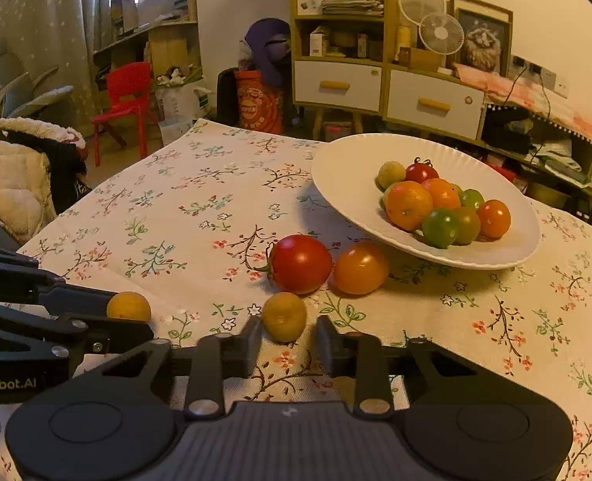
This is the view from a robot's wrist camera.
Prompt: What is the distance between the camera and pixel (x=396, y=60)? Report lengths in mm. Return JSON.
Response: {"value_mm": 903}

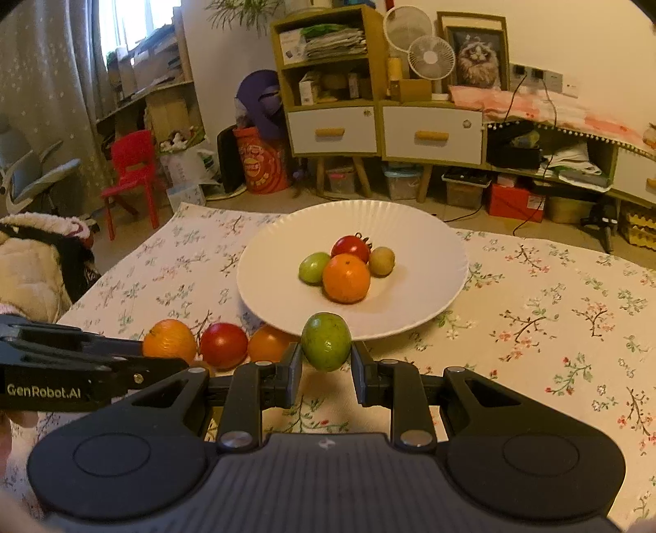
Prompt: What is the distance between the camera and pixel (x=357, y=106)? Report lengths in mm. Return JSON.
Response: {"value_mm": 976}

